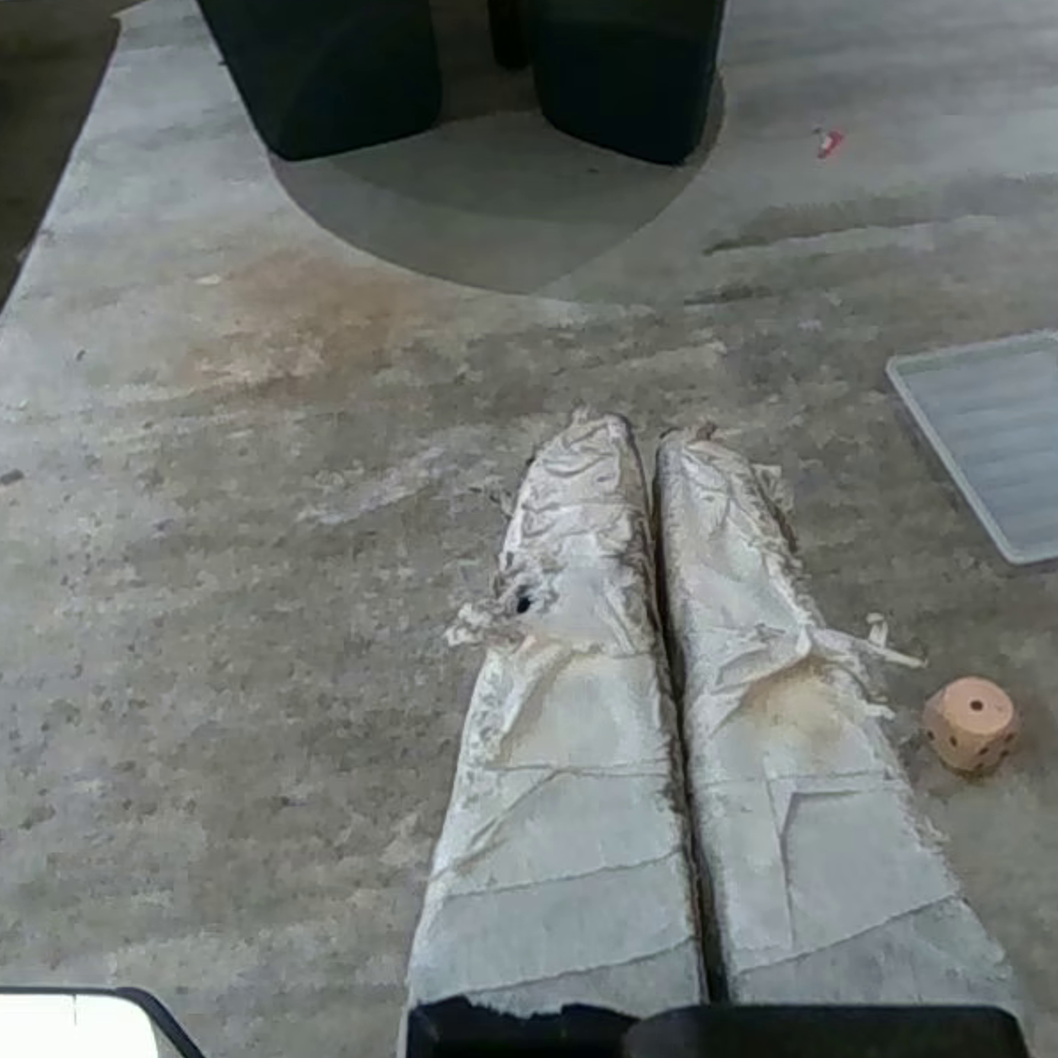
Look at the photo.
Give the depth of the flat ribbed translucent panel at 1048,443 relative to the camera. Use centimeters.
about 104 cm
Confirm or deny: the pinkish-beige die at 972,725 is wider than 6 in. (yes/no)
no
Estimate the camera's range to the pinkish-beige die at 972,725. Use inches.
about 31 in
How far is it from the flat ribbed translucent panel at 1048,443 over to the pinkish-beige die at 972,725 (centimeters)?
about 37 cm
